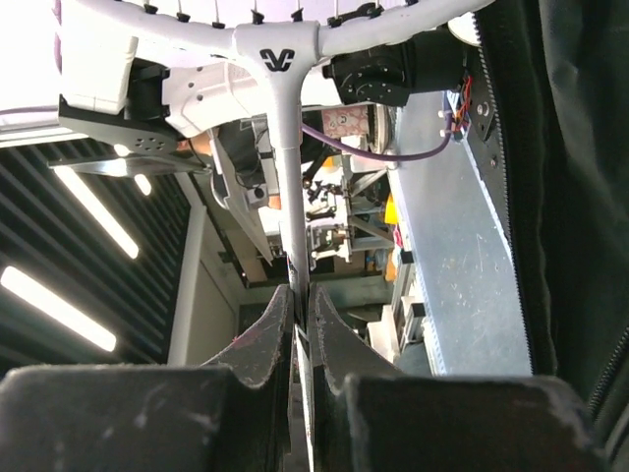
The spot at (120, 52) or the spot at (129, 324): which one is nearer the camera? The spot at (120, 52)
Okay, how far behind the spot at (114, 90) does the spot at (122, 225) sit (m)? Approx. 3.23 metres
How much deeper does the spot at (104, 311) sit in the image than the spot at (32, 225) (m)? Approx. 0.74 metres
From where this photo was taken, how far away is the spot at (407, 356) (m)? Approx. 0.84 metres
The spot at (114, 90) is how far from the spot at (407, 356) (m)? Approx. 0.74 metres
